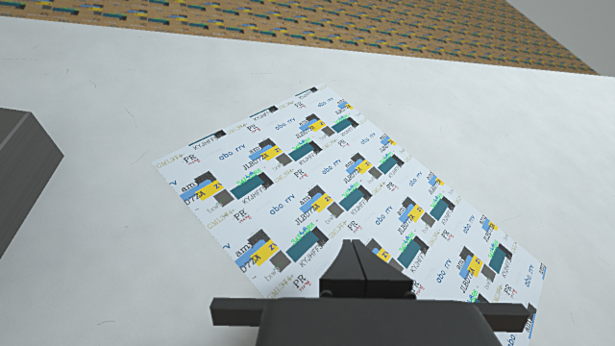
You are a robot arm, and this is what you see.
1. closest to cam between the spot at (579, 206) and the spot at (286, 114)?
1: the spot at (286, 114)
2: the spot at (579, 206)
1
2. How far is it from the spot at (286, 114) over to the spot at (334, 179)?
1: 1 in
2: 7 in
3: 2 in
4: 3 in
4
3. Could you estimate how far the spot at (564, 88) is from the camera?
1: 12 in
2: 21 in
3: 36 in
2
